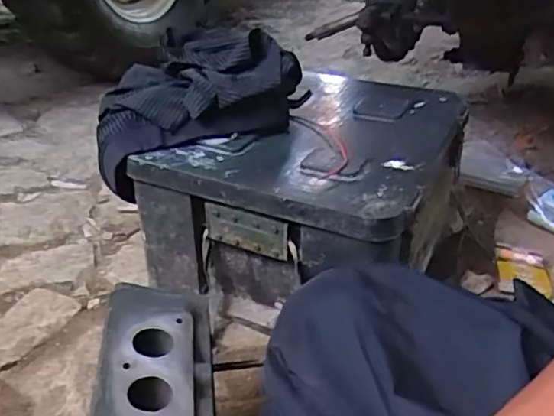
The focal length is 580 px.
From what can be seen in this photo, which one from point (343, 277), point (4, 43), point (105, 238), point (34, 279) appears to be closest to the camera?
point (343, 277)

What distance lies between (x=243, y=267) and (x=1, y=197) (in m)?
0.62

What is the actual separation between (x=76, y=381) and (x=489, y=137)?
3.254 feet

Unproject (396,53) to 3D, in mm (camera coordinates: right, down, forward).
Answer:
(253, -325, 1238)

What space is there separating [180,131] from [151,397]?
38.3cm

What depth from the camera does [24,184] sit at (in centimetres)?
117.1

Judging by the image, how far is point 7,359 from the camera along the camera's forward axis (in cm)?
72.8

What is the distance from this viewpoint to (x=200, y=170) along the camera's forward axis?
2.301 ft

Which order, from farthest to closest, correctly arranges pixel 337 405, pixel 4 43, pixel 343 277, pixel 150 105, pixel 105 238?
pixel 4 43
pixel 105 238
pixel 150 105
pixel 343 277
pixel 337 405

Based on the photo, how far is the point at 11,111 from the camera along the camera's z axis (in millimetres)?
1511

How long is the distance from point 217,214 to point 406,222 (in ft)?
0.75

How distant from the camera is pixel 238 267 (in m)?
0.77

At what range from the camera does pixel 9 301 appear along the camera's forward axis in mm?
858

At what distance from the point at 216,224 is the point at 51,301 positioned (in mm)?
299

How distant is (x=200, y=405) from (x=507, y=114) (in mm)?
1139

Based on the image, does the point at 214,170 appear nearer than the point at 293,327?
No

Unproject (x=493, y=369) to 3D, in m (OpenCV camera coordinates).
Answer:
(0.152, 0.113, 0.415)

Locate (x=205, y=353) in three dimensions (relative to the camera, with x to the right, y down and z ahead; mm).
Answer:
(-62, 127, 508)

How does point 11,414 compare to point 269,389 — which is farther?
point 11,414

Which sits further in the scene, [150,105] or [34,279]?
[34,279]

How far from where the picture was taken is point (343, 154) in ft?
2.32

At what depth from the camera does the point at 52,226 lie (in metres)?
1.02

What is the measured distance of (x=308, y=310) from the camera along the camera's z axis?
0.47 m
